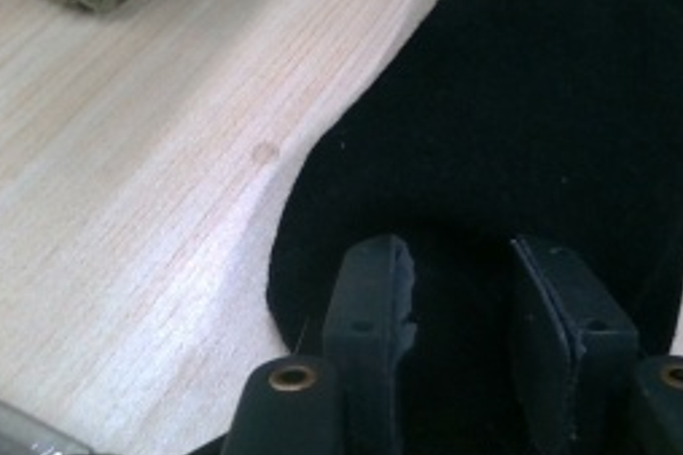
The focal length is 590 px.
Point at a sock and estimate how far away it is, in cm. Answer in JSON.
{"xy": [533, 125], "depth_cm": 11.6}
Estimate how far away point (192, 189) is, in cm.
12.1
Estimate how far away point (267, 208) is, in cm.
12.3
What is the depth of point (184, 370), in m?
0.10
